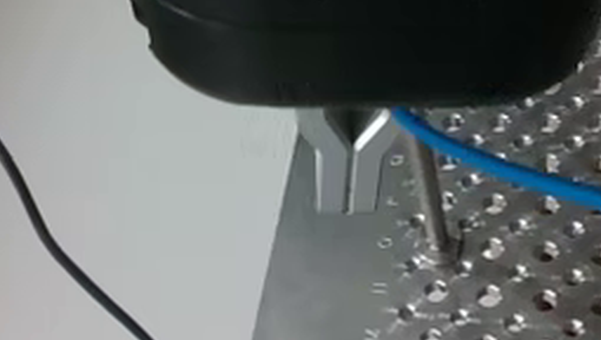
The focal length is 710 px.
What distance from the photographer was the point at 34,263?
3.958 ft

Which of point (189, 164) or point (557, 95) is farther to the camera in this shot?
point (189, 164)

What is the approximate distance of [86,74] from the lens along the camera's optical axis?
1409mm

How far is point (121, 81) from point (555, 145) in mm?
1175

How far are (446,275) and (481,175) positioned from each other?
1.84 inches

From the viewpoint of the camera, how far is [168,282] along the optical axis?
1.122 metres

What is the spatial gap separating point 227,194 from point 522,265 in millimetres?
919

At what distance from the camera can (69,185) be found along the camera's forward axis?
1.276 m

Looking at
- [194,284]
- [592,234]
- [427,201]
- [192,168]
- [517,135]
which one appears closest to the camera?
[427,201]

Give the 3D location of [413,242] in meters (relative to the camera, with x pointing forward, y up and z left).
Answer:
(0.297, -0.030, -0.047)

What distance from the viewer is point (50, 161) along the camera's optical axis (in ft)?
4.319

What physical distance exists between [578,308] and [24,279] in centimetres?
109.2

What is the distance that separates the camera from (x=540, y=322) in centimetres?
26.8

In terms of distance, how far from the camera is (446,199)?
0.305 metres

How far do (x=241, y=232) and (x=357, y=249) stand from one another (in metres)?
0.840

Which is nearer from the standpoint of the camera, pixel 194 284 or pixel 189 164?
pixel 194 284

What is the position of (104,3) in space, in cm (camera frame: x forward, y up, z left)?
(149.8, 34.9, 41.0)

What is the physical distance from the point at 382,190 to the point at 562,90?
3.53 inches

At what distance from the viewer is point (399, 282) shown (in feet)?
0.951

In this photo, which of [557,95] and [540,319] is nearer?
[540,319]

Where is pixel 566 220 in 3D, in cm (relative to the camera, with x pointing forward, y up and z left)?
(28.5, -2.0, -10.5)

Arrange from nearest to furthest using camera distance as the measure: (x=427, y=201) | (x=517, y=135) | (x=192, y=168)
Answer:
(x=427, y=201) → (x=517, y=135) → (x=192, y=168)

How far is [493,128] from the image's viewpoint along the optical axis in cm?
31.4
